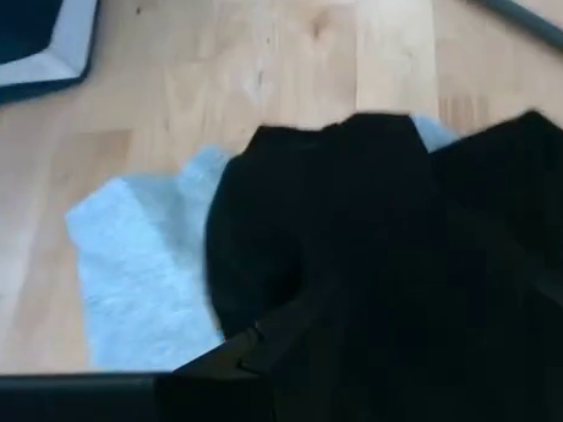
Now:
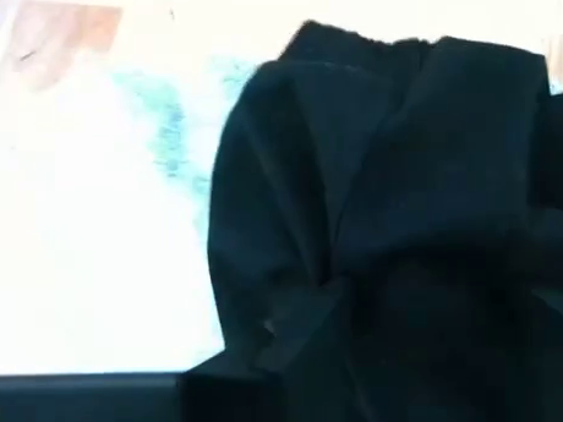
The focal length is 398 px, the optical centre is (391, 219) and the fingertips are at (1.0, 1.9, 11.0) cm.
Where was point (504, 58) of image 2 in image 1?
[390, 124]
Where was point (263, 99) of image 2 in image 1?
[235, 180]
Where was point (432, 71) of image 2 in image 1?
[341, 140]
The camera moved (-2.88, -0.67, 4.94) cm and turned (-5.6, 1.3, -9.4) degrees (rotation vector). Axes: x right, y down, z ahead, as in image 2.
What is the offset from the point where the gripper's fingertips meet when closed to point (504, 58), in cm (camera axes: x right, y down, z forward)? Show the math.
Same point in image 1: (390, 124)
Lens distortion: small
Corrected for the turn = (390, 124) rotated by (5.6, -1.3, 9.4) degrees = (400, 82)
Parallax in x = 400 - 504 = -104 px
Pixels from centre = 400 - 391 = 9 px
Depth = (focal length * move right - pixels from centre * move ahead) / parallax = (398 * (-2.88) - 9 * 4.94) / (-104) = (-1146.24 - 44.46) / (-104) = -1190.7 / (-104) = 11.4 cm
Right of the camera = (x - centre x) * depth / focal length = (504 - 391) * 11.4 / 398 = 3.2 cm
Down from the camera = (y - centre y) * depth / focal length = (58 - 219) * 11.4 / 398 = -4.6 cm
Offset = (right, down, depth) - fingertips = (3.2, -4.6, 11.4) - (1.0, 1.9, 11.0) = (2.2, -6.5, 0.4) cm
Would closing now pinch that exact spot? no
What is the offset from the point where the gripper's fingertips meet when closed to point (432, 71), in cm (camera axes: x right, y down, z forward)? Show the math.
Same point in image 1: (341, 140)
Lens distortion: small
Corrected for the turn = (341, 140) rotated by (5.6, -1.3, 9.4) degrees = (348, 90)
Parallax in x = 348 - 432 = -84 px
Pixels from centre = 348 - 391 = -43 px
Depth = (focal length * move right - pixels from centre * move ahead) / parallax = (398 * (-2.88) - (-43) * 4.94) / (-84) = (-1146.24 - (-212.42)) / (-84) = -933.82 / (-84) = 11.1 cm
Right of the camera = (x - centre x) * depth / focal length = (432 - 391) * 11.1 / 398 = 1.1 cm
Down from the camera = (y - centre y) * depth / focal length = (71 - 219) * 11.1 / 398 = -4.1 cm
Offset = (right, down, depth) - fingertips = (1.1, -4.1, 11.1) - (1.0, 1.9, 11.0) = (0.1, -6.0, 0.1) cm
Would closing now pinch that exact spot? no
